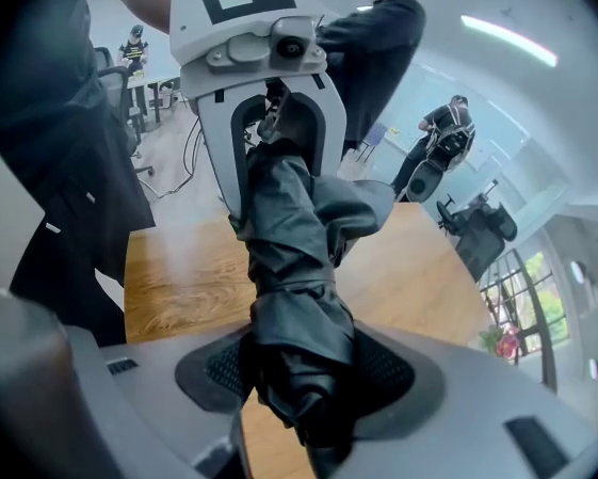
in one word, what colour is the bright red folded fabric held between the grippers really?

black

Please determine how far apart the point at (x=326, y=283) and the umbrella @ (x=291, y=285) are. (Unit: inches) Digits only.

0.9

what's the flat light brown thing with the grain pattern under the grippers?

it's a wooden tabletop.

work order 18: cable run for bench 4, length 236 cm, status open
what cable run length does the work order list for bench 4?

the work order lists a cable run length of 236 cm for bench 4.

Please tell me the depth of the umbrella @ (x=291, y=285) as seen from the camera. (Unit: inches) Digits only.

3.8

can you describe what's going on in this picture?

a bundle of folded dark fabric, which looks like a closed umbrella, is held between two grey and white grippers above a table. people in dark clothes are around the bright room, one of them wearing a backpack-like rig. there are also office chairs and a window on the right.

